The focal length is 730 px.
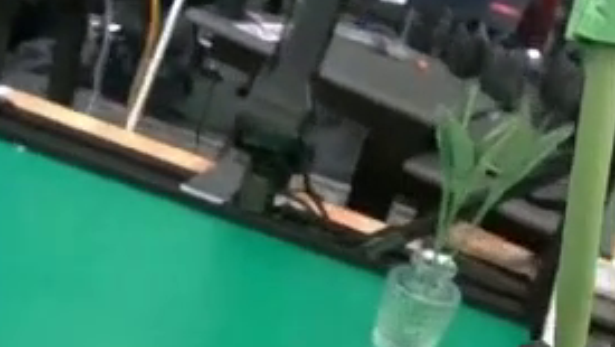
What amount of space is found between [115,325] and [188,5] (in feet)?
2.831

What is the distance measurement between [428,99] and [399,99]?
0.092 m

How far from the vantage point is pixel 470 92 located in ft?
1.897

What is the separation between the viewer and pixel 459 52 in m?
0.557

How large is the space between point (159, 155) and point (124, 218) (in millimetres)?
200

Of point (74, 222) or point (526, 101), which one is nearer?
point (526, 101)

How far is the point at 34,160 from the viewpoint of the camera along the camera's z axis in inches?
35.92

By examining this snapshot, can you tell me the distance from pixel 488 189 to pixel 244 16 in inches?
33.53

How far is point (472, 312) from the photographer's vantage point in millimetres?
863

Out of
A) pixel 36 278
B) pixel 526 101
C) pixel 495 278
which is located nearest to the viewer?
pixel 526 101

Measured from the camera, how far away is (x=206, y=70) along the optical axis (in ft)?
4.541

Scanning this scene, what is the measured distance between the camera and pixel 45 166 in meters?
0.901

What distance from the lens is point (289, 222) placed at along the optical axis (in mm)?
936

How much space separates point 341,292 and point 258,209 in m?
0.168

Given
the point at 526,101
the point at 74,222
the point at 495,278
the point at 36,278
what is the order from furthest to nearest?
1. the point at 495,278
2. the point at 74,222
3. the point at 36,278
4. the point at 526,101

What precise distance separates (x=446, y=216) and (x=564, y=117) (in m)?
0.144

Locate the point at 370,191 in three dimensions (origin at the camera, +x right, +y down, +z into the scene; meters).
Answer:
(0.109, 0.031, 1.254)

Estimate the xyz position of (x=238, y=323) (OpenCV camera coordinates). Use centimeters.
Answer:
(-6.2, 14.0, 69.5)

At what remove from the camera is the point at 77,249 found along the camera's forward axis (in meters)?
0.741

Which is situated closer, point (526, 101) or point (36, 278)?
point (526, 101)

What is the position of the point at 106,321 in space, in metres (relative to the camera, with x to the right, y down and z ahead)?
(-0.163, 0.124, 0.644)

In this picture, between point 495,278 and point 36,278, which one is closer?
point 36,278

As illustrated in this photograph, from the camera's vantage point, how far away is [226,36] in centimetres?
130.6
